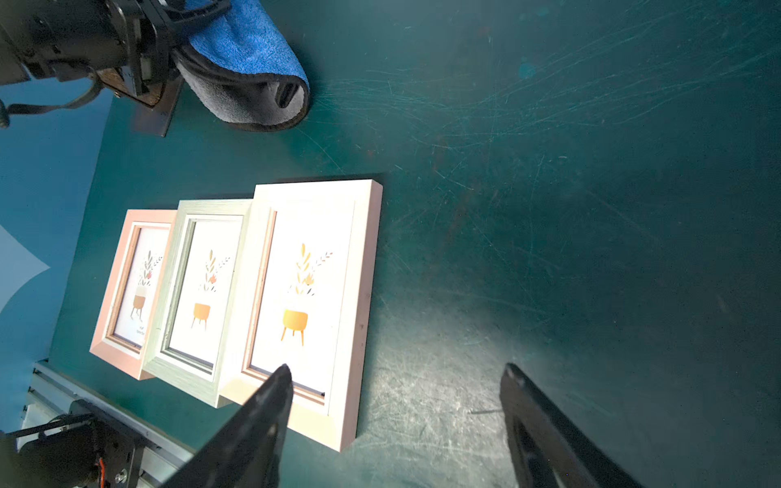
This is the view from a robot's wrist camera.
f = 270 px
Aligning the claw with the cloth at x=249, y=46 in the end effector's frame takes 135 mm left and 122 mm up.
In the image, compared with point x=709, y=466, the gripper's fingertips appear higher.
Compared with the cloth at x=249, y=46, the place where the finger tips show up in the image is lower.
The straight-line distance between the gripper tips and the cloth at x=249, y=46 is 304 mm.
